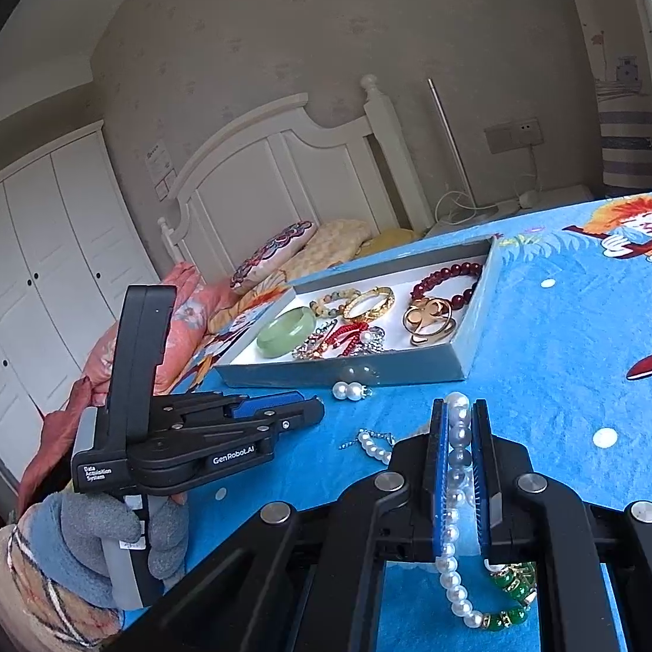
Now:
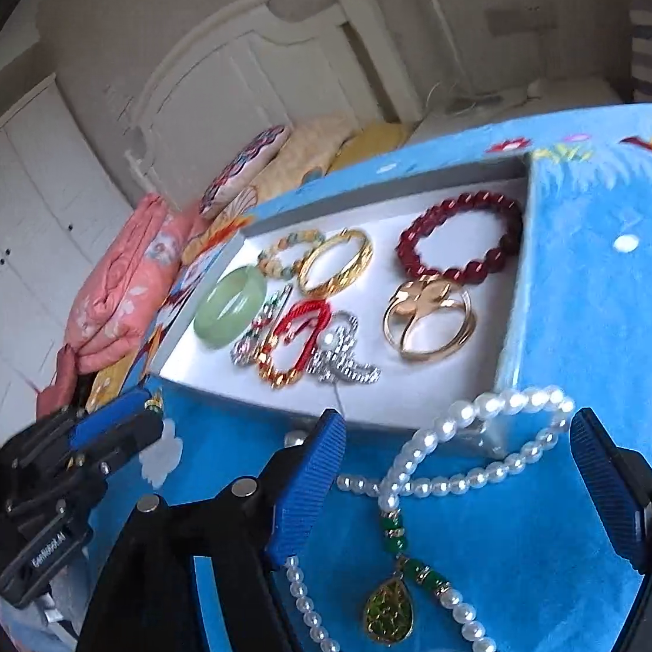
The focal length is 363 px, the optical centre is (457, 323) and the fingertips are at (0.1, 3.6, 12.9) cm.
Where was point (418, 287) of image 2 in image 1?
[423, 304]
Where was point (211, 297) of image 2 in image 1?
[273, 325]
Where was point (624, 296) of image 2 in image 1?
[541, 307]
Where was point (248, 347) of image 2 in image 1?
[306, 349]
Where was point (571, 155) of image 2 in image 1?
[527, 241]
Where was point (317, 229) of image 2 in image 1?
[354, 288]
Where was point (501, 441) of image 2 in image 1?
[462, 363]
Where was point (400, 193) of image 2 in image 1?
[412, 266]
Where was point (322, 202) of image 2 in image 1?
[357, 270]
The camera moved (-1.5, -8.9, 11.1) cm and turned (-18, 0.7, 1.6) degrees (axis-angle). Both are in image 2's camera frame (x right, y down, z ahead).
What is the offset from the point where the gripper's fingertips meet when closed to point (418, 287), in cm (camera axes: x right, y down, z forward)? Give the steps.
In image 1: (423, 304)
Lens distortion: small
With the camera's turn undone = (423, 304) rotated by (18, -0.7, -1.6) degrees = (414, 185)
Disparity in y = 185 - 287 = -102 px
Pixels from centre = 185 - 323 = -138 px
Depth = (focal length * move down - pixels from centre * move ahead) / disparity = (363 * (-8.9) - (-138) * 11.1) / (-102) = (-3230.7 - (-1531.8)) / (-102) = -1698.9 / (-102) = 16.7 cm
Right of the camera = (x - centre x) * depth / focal length = (418 - 457) * 16.7 / 363 = -1.8 cm
Down from the camera = (y - centre y) * depth / focal length = (287 - 323) * 16.7 / 363 = -1.7 cm
Offset = (right, down, depth) - fingertips = (-1.8, -1.7, 16.7) - (0.1, 3.6, 12.9) = (-1.9, -5.3, 3.8) cm
If I closed now, would that point be between the fingertips? no
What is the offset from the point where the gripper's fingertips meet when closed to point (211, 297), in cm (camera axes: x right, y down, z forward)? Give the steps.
In image 1: (273, 325)
Lens distortion: too large to triangulate
Depth by eye ≈ 26.7 cm
Right of the camera ≈ -21.7 cm
Down from the camera ≈ -2.3 cm
Offset = (right, down, depth) - fingertips = (-21.7, -2.3, 26.7) - (0.1, 3.6, 12.9) = (-21.8, -5.9, 13.8) cm
If I closed now, would that point be between the fingertips? no
